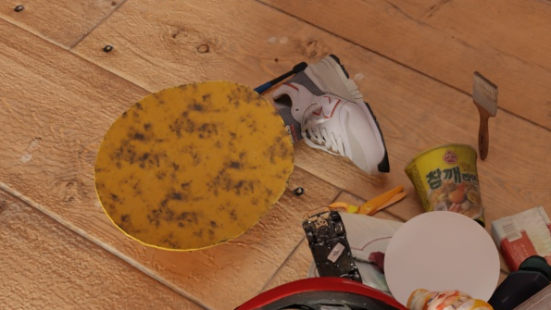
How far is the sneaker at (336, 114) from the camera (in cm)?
119.7
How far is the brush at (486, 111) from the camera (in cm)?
115.3
